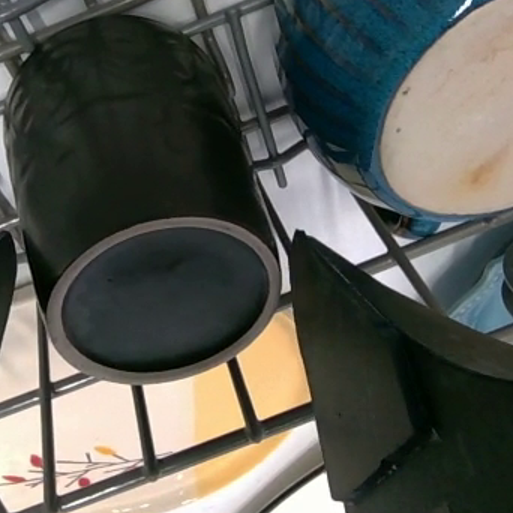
**Question:** To tow the blue mug at (x=456, y=6) further from the centre of the photo, which side of it should the rope be tied to, left or right?
**Answer:** right

**Question:** Calling sorted(objects, key=lambda o: o.y) on pixel coordinates with y pointing down, which is first, the dark mug at (x=150, y=249) or the blue mug at (x=456, y=6)?
**Answer:** the blue mug

**Question:** In pixel coordinates where y counts downward from the top row, which of the blue mug at (x=456, y=6) or the dark mug at (x=150, y=249) has the smaller y value?
**Answer:** the blue mug

**Question:** Which direction, right or left, do you sweep the blue mug at (x=456, y=6) to get it closer to the gripper, as the camera sees it?
**Answer:** left

